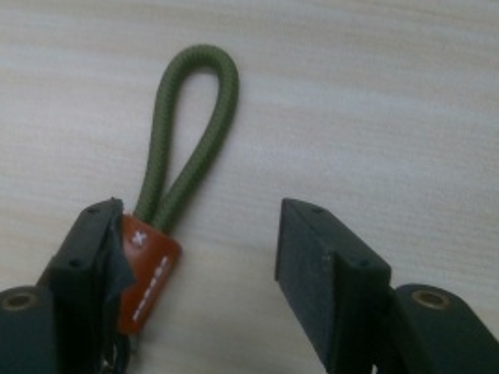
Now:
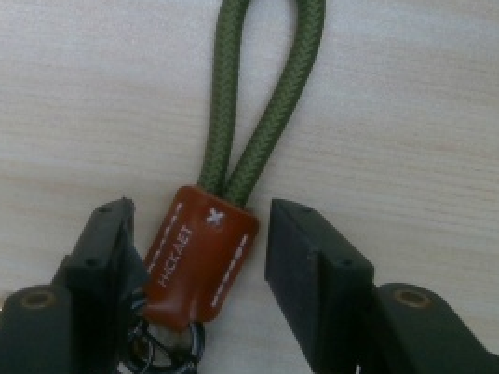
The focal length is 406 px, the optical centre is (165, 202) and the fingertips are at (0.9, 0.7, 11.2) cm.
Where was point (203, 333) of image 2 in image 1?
[127, 349]
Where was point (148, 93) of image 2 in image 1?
[103, 147]
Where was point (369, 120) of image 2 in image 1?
[283, 168]
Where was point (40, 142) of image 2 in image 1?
[21, 181]
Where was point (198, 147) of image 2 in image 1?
[137, 188]
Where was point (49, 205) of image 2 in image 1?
[21, 232]
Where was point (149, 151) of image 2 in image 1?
[102, 191]
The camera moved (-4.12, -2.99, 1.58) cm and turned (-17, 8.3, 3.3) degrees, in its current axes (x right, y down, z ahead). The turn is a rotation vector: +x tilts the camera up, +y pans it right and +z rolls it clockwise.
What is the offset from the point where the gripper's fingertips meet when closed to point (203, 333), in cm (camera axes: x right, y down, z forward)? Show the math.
Same point in image 1: (127, 349)
Lens distortion: small
Corrected for the turn = (127, 349) rotated by (17, -8.3, -3.3) degrees = (75, 228)
Disparity in x = 75 - 203 = -128 px
Pixels from centre = 75 - 165 = -90 px
Depth = (focal length · move right - pixels from centre · move ahead) / disparity = (406 · (-4.12) - (-90) · 1.58) / (-128) = (-1672.72 - (-142.2)) / (-128) = -1530.52 / (-128) = 12.0 cm
Right of the camera = (x - centre x) · depth / focal length = (203 - 165) · 12.0 / 406 = 1.1 cm
Down from the camera = (y - centre y) · depth / focal length = (333 - 202) · 12.0 / 406 = 3.9 cm
Offset = (right, down, depth) - fingertips = (1.1, 3.9, 12.0) - (0.9, 0.7, 11.2) = (0.2, 3.2, 0.8) cm
Between the fingers? no
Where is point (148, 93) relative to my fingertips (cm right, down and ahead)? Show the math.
Same point in image 1: (103, 147)
Lens distortion: small
Corrected for the turn = (103, 147) rotated by (17, -8.3, -3.3) degrees = (25, 17)
Disparity in x = 25 - 148 = -123 px
Pixels from centre = 25 - 165 = -140 px
Depth = (focal length · move right - pixels from centre · move ahead) / disparity = (406 · (-4.12) - (-140) · 1.58) / (-123) = (-1672.72 - (-221.2)) / (-123) = -1451.52 / (-123) = 11.8 cm
Right of the camera = (x - centre x) · depth / focal length = (148 - 165) · 11.8 / 406 = -0.5 cm
Down from the camera = (y - centre y) · depth / focal length = (93 - 202) · 11.8 / 406 = -3.2 cm
Offset = (right, down, depth) - fingertips = (-0.5, -3.2, 11.8) - (0.9, 0.7, 11.2) = (-1.4, -3.9, 0.6) cm
Between the fingers? no
